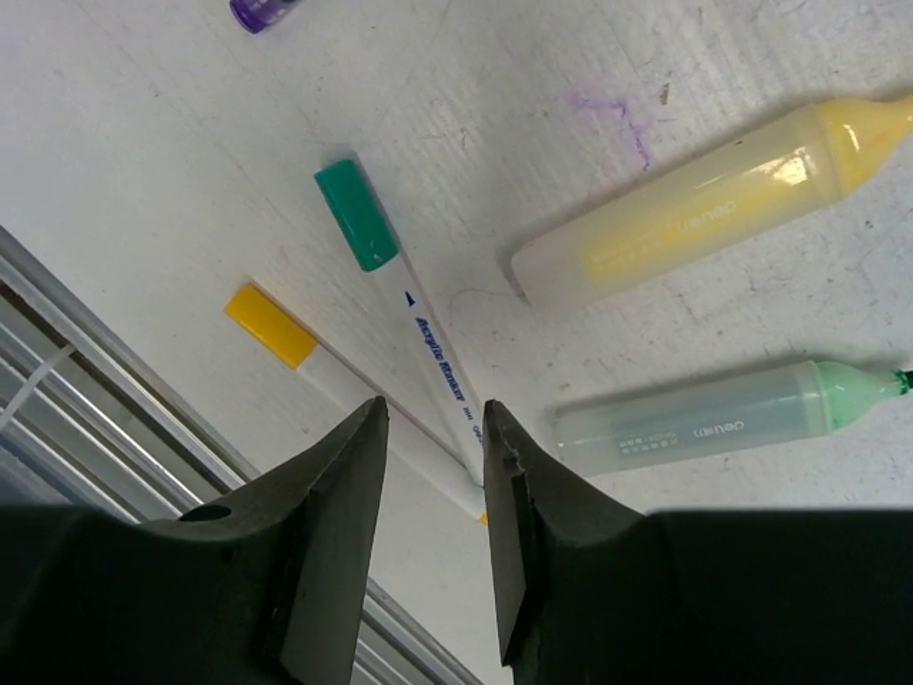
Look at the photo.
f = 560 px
The left-right offset of the dark green cap located at [347, 191] with respect to the end effector is 24 millimeters left.
With respect to the fingers, the yellow-capped pen located at [251, 310] is located on the left.
Along the gripper's pointing direction, the dark green cap located at [347, 191] lies ahead of the fingertips by 50 millimeters.
Along the tool axis, the yellow-capped pen located at [251, 310] sits beyond the tool tip by 44 millimeters.
